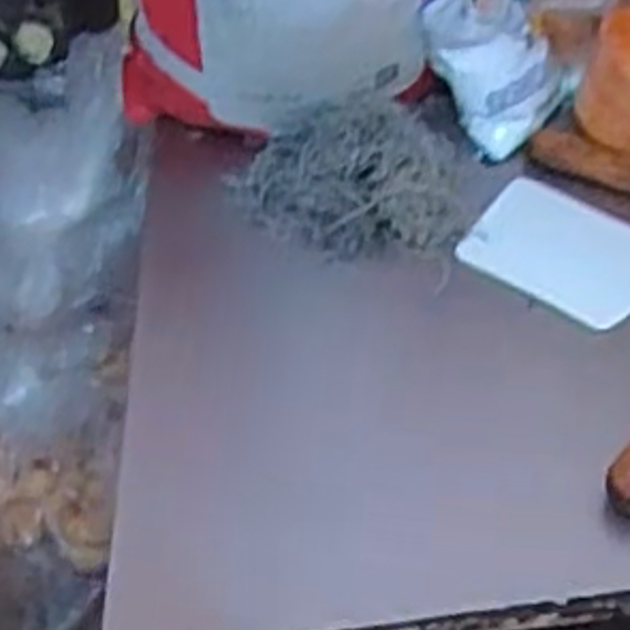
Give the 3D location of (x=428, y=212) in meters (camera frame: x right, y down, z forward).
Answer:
(0.069, -0.063, 0.787)

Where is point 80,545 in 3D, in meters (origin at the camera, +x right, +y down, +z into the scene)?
(-0.188, 0.184, 1.036)

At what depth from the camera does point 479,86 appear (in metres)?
0.834

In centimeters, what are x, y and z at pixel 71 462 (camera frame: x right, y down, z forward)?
(-19.5, 11.7, 102.8)

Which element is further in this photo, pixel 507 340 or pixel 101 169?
pixel 101 169

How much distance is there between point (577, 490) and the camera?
2.438 ft

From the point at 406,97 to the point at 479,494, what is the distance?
26.4cm

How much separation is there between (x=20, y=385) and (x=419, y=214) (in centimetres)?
40.1

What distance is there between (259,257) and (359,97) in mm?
124

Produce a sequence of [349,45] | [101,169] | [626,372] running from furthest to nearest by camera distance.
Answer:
[101,169], [349,45], [626,372]

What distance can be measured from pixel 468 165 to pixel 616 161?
9.2cm

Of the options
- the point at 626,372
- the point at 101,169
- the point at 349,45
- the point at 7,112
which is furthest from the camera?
the point at 7,112

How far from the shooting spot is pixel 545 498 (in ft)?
2.474

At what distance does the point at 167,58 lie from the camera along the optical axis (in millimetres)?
831

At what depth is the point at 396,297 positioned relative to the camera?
780 mm

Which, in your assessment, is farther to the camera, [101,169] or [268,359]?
[101,169]

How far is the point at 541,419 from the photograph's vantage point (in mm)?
757

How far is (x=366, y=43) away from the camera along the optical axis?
2.666ft

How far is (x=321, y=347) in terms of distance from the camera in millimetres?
774

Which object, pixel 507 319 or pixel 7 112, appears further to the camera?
pixel 7 112

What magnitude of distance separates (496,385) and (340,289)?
109 millimetres

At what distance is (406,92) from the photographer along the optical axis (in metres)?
0.843

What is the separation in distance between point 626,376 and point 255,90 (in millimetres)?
291
